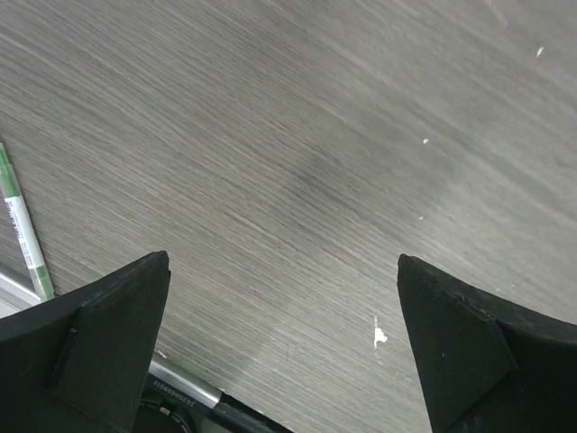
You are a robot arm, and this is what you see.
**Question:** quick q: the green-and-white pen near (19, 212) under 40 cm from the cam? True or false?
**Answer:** true

